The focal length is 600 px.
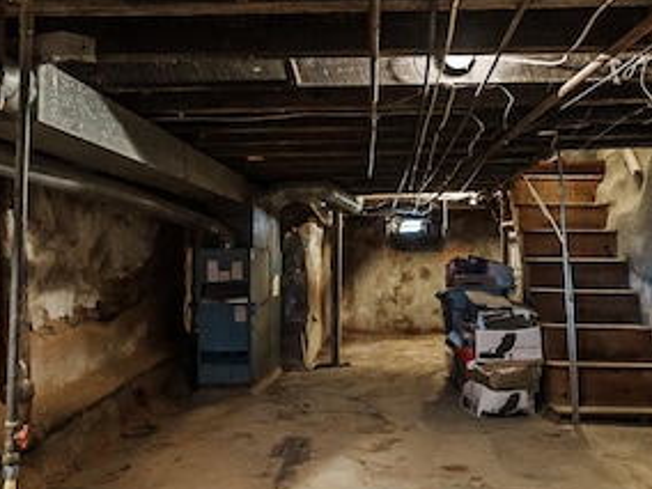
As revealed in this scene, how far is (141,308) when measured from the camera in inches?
188

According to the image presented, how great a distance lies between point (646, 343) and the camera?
417 centimetres

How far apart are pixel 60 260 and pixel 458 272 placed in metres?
3.82

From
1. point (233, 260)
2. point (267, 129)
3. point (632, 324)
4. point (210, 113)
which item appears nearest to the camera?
point (210, 113)

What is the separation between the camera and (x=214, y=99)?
9.53 ft

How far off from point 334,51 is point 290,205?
438 cm

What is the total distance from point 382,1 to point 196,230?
4.25 meters

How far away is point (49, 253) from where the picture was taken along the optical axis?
353 centimetres

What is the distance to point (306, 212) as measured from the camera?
7055 millimetres

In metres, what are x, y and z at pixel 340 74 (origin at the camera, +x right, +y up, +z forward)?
(0.07, 0.70, 2.48)

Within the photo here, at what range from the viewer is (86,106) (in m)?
2.43

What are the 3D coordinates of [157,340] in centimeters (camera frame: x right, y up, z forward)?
(-133, -78, 502)

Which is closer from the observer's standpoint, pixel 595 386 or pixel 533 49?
pixel 533 49

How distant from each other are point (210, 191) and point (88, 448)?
6.01 feet

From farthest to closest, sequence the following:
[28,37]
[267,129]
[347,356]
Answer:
[347,356]
[267,129]
[28,37]

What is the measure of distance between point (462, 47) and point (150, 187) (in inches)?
108

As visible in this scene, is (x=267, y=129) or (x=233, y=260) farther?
(x=233, y=260)

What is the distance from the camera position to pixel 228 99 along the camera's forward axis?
9.47 ft

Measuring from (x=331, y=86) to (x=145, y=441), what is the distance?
2524 mm

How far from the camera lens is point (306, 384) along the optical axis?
5.43 meters

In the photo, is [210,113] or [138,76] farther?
[210,113]

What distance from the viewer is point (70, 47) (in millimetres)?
1918

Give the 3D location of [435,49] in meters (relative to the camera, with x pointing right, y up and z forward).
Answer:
(0.35, 0.62, 1.90)
